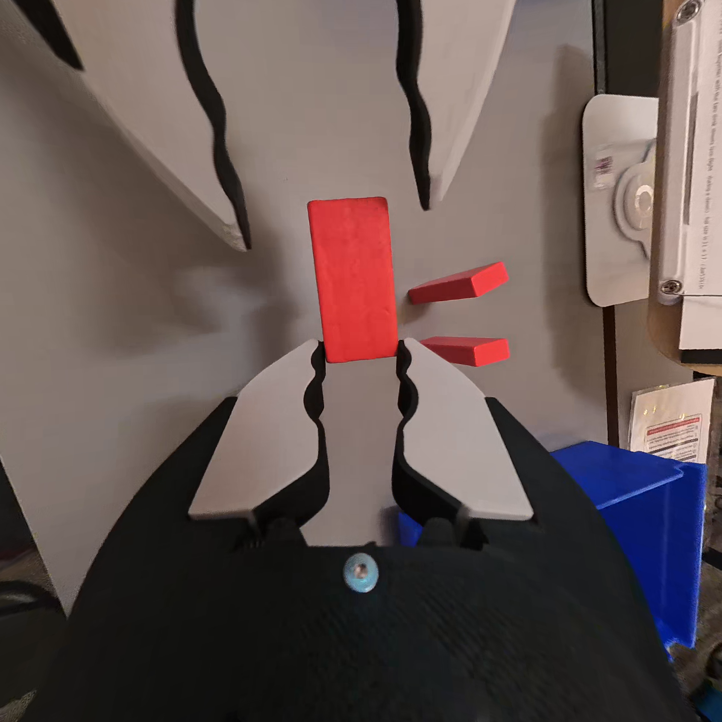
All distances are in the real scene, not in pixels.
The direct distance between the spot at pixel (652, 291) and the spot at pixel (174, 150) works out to 0.36 m.
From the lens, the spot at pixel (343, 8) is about 0.24 m away.
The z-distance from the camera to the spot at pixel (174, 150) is 0.08 m.
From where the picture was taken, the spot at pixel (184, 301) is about 0.23 m away.
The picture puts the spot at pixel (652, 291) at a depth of 0.27 m.
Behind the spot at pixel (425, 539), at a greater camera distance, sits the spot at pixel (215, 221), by 0.04 m.
